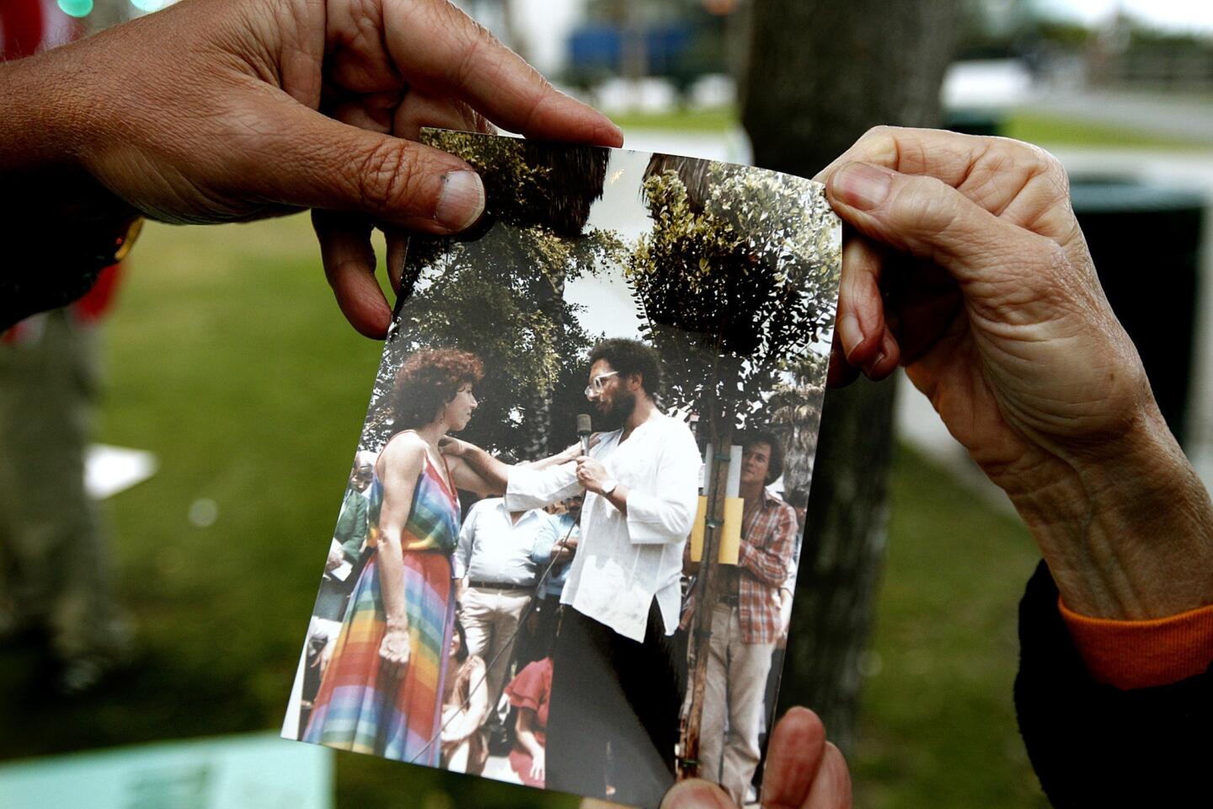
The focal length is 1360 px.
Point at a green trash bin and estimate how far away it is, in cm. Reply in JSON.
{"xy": [1147, 274], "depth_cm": 349.6}
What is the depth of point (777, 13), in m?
1.964
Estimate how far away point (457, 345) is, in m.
1.324
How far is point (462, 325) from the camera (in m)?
1.329
